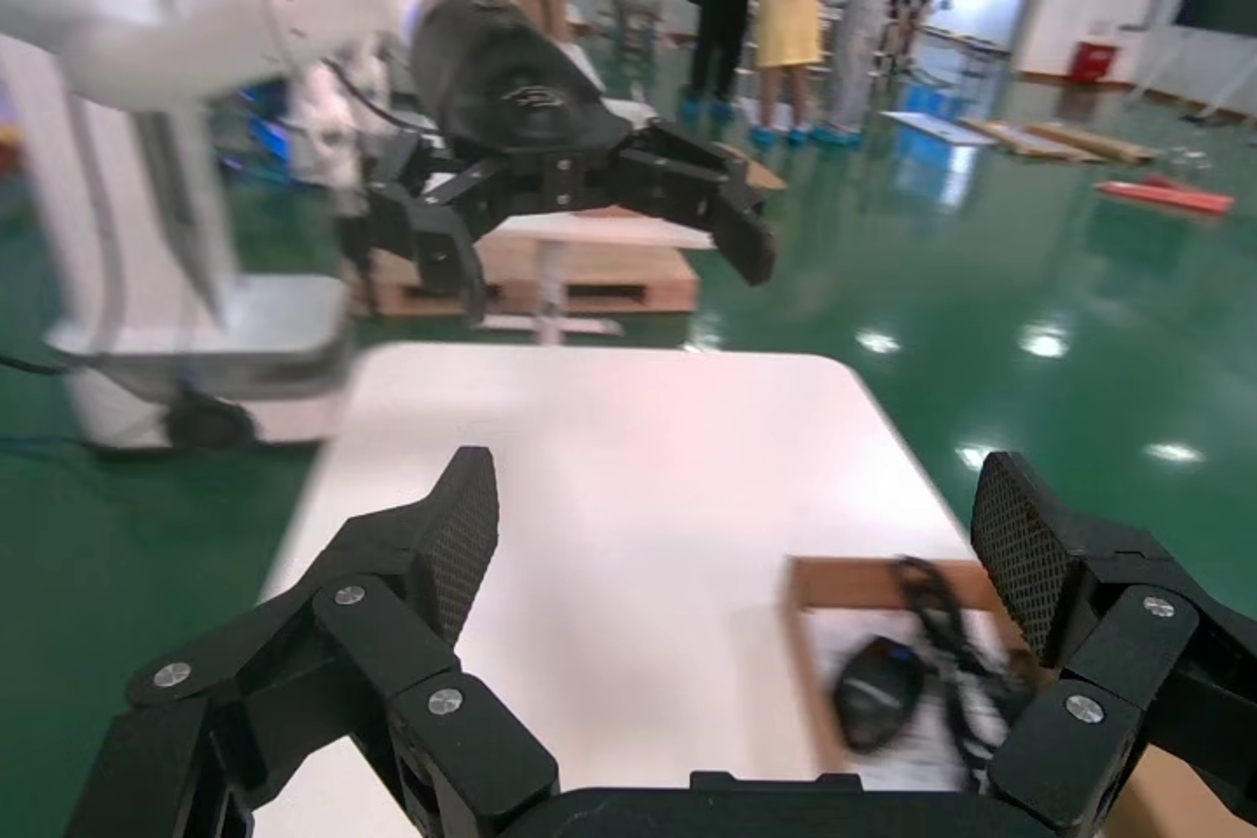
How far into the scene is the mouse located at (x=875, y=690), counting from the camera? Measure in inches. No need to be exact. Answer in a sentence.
Measured from the camera, the mouse located at (x=875, y=690) is 20 in away.
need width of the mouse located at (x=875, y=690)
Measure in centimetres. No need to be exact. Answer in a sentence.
The mouse located at (x=875, y=690) is approximately 5 cm in width.
